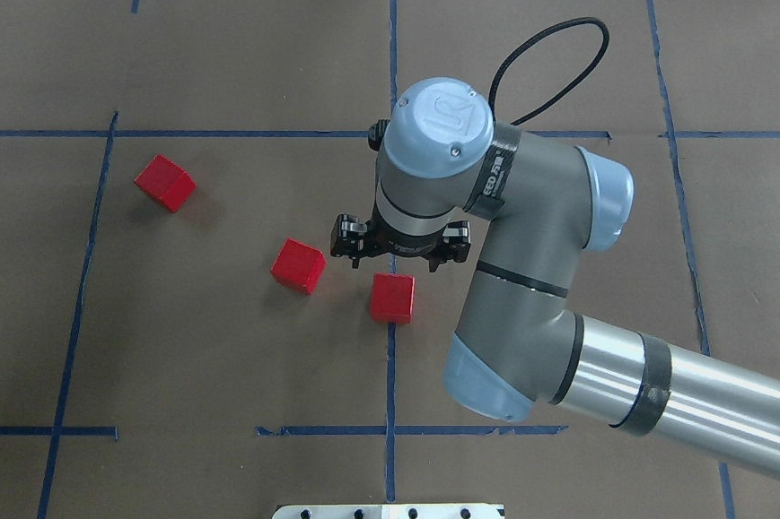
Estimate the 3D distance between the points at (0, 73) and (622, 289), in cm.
94.1
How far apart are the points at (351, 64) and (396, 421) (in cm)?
51.1
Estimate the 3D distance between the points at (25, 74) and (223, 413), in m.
0.589
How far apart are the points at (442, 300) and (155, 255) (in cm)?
38.4
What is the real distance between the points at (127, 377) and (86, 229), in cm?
21.3
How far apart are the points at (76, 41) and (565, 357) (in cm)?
85.9
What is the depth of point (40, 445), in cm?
74.3
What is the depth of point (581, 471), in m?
0.740
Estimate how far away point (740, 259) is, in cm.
83.2
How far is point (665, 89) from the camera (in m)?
0.929
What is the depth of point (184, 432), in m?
0.754
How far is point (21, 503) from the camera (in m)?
0.720
